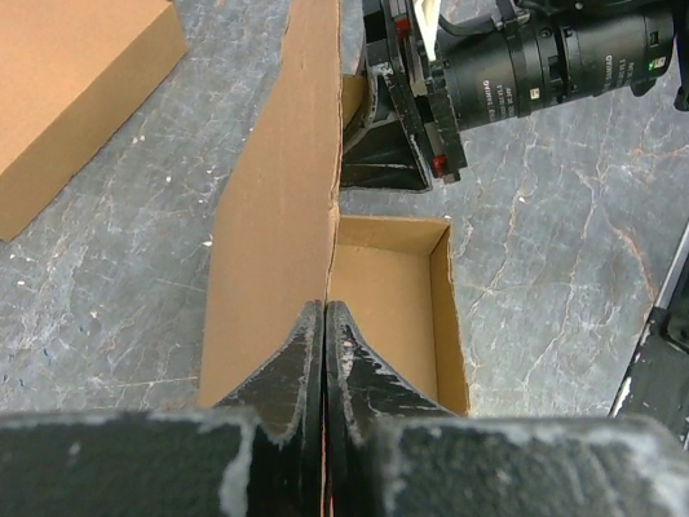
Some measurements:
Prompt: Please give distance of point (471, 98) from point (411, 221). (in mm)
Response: approximately 160mm

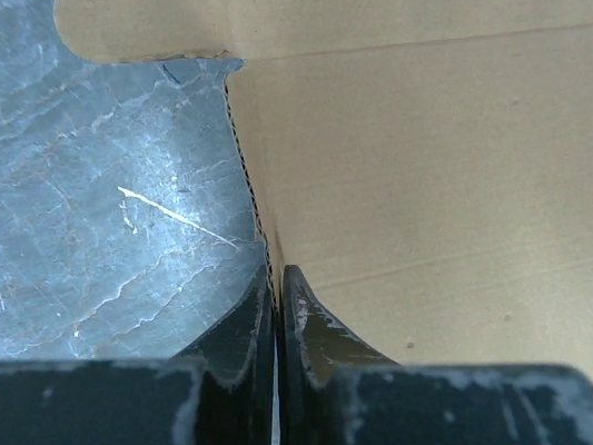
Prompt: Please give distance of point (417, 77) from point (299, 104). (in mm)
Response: approximately 55mm

